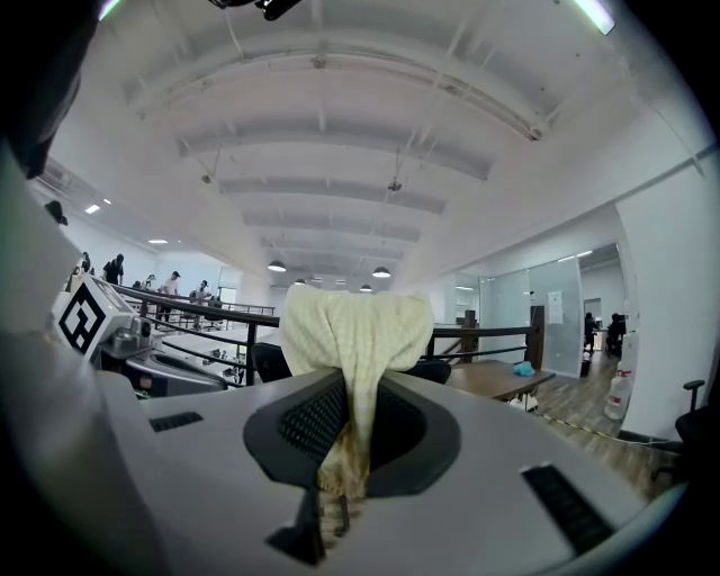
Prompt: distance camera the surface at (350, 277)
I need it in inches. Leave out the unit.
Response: 255.6

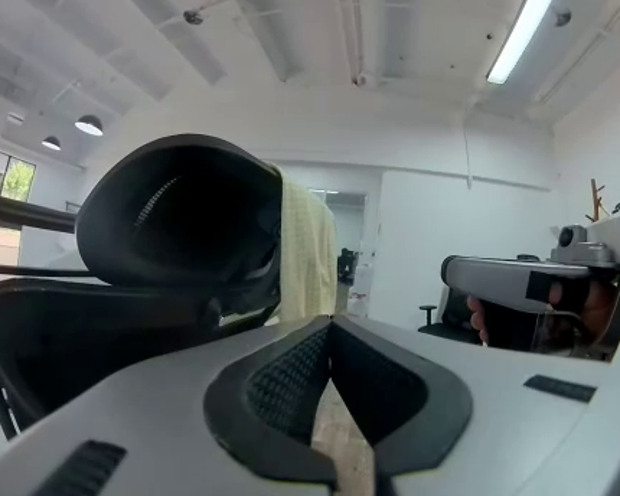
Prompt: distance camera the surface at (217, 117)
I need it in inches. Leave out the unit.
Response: 118.7

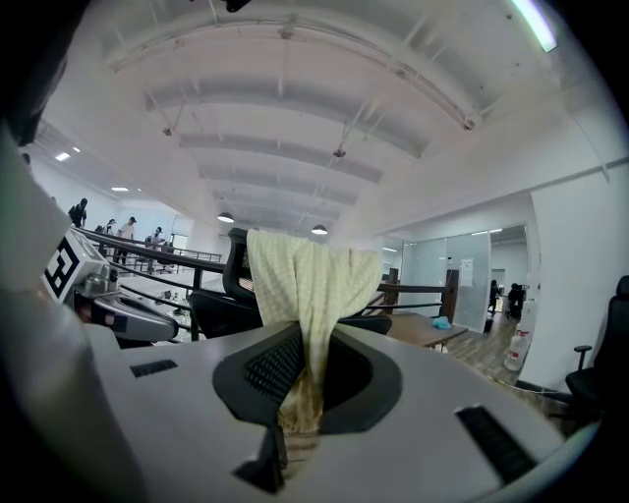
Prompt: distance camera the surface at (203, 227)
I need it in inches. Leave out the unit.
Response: 202.7

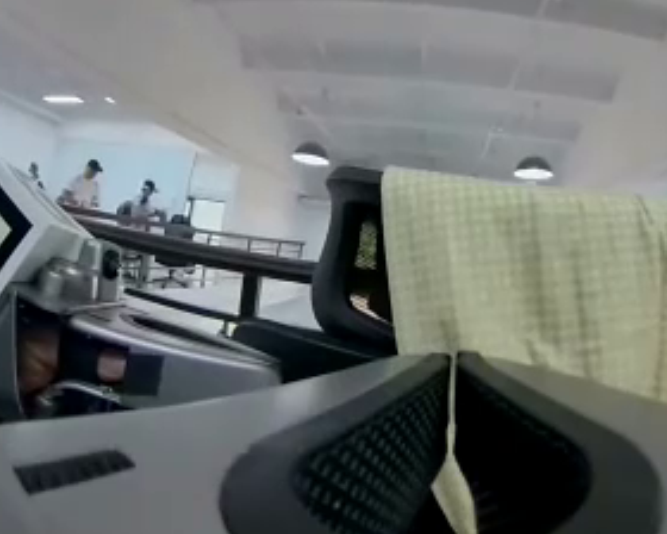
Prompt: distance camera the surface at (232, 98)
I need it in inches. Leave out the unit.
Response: 215.3

